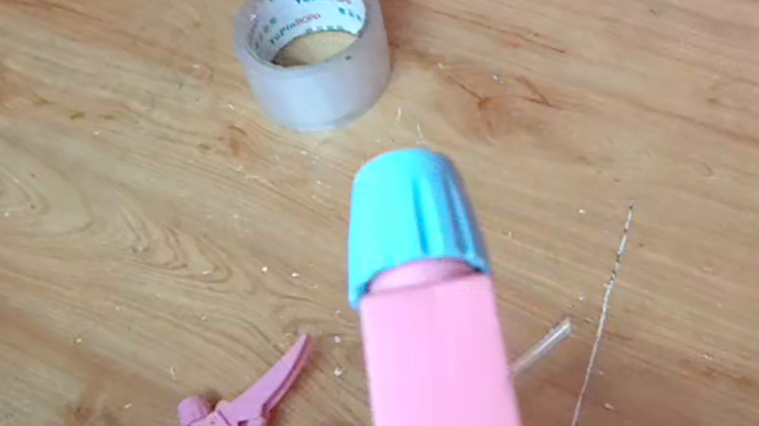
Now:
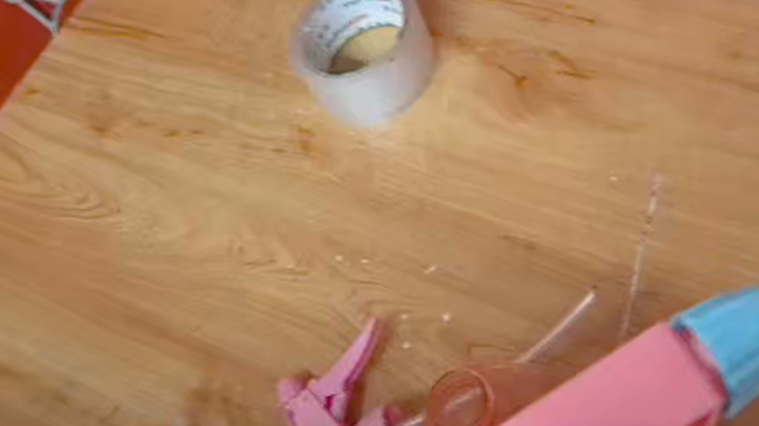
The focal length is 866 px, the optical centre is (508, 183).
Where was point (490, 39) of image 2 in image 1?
[452, 57]
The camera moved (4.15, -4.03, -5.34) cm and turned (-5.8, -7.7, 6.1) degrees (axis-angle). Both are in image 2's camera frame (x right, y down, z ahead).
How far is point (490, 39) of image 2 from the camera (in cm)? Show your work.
Same point in image 1: (452, 57)
Lens distortion: small, but non-square pixels can throw off triangulation
Estimated depth ≈ 62.5 cm
